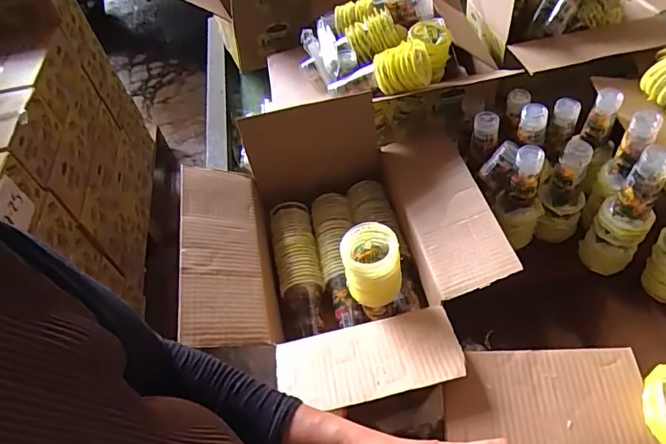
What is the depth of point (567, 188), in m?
0.77
